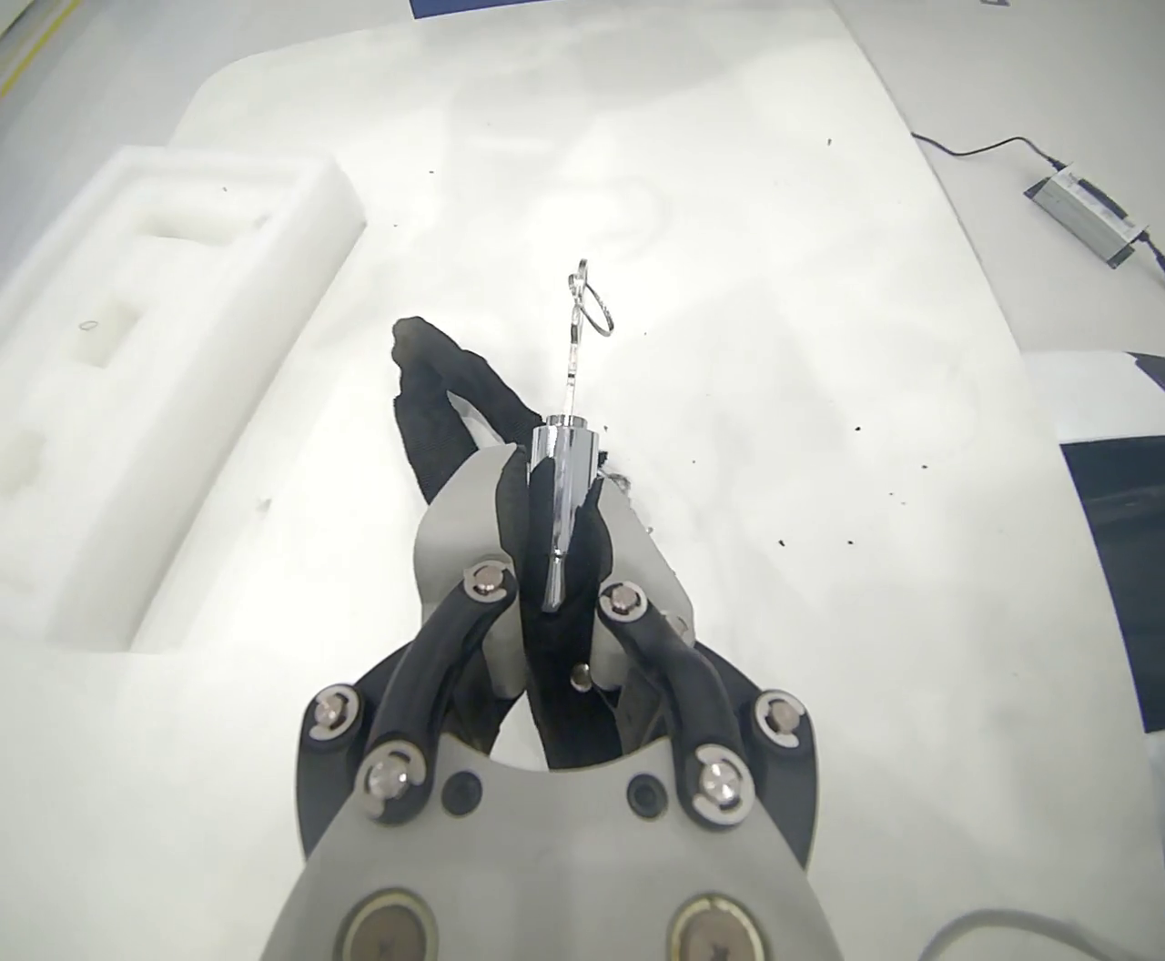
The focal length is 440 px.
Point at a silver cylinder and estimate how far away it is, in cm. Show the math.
Position in the image: (564, 439)
Opposite edges: (555, 610), (566, 415)
Size in pixels = sqrt((566 - 555)^2 + (610 - 415)^2) = 195 px
Physical size ≈ 5.4 cm
Distance from the camera = focal length * physical size / size in pixels = 440 * 5.4 / 195 = 12.2 cm
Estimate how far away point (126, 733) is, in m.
0.198
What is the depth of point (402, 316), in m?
0.265
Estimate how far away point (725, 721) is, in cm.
6.5
